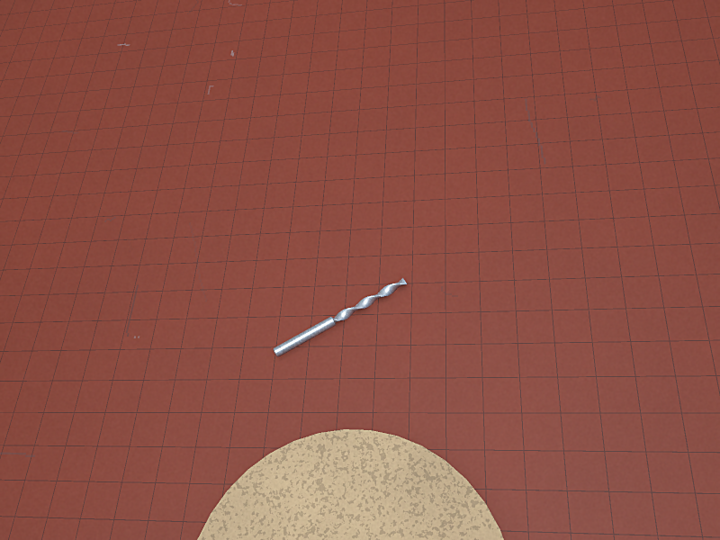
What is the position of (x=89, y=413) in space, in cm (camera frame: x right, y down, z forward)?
(-9.5, 5.1, 25.0)

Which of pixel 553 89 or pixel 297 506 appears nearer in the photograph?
pixel 297 506

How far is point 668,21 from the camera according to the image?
293mm

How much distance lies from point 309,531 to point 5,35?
299mm

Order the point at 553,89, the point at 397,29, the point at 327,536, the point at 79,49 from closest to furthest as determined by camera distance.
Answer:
the point at 327,536 → the point at 553,89 → the point at 397,29 → the point at 79,49

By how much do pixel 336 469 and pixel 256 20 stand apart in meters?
0.218

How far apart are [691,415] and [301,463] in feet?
0.396

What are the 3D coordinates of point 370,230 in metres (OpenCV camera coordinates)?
(0.004, -0.015, 0.268)

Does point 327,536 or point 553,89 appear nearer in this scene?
point 327,536

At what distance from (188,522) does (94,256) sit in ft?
0.380

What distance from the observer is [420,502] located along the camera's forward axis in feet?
0.698

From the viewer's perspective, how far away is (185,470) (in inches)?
9.22

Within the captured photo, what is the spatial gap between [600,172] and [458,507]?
0.437 ft

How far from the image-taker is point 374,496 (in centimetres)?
21.6

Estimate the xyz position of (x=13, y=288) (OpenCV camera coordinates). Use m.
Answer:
(-0.138, 0.007, 0.283)

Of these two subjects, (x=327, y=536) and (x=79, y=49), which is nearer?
(x=327, y=536)

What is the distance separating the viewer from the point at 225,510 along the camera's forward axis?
22.1cm

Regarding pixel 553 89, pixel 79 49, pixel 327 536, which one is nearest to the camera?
pixel 327 536

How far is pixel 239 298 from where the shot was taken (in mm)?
263

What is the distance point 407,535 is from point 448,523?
0.042 ft

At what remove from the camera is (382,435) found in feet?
0.737

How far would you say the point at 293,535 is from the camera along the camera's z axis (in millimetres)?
214

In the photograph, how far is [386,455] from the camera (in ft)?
0.726
